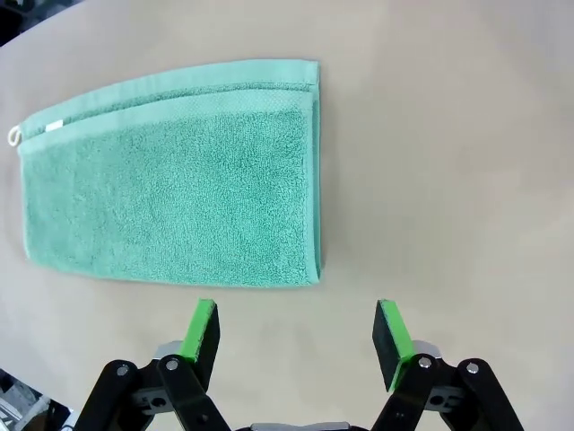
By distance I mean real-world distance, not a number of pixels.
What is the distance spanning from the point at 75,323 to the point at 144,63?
333 mm

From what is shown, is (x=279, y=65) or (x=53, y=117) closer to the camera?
(x=279, y=65)

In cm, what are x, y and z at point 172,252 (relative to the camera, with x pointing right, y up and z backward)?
(-10.6, -2.6, -28.4)

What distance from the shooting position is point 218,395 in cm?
33.6

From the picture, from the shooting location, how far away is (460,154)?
22.2 cm

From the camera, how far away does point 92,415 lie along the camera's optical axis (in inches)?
2.81

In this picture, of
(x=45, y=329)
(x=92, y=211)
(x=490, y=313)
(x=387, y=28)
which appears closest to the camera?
(x=387, y=28)

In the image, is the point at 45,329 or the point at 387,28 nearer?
the point at 387,28

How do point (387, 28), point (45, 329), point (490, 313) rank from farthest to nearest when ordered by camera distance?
point (45, 329)
point (490, 313)
point (387, 28)

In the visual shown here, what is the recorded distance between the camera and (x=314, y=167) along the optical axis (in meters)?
0.24

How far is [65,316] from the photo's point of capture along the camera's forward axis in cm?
35.3

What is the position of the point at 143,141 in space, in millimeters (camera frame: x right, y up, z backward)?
(-127, 73, -261)

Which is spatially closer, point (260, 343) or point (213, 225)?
point (213, 225)

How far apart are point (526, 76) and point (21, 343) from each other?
2.582 feet

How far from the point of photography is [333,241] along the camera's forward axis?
259mm

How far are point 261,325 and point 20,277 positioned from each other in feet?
1.23

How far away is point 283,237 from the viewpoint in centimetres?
25.4

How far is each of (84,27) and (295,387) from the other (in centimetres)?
43.5

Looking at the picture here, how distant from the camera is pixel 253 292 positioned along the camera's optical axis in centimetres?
28.6

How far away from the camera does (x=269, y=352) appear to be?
0.30 metres

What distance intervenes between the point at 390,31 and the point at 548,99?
146mm

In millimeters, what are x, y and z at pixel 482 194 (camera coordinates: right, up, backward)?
(155, 23, -227)

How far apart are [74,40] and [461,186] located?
391mm
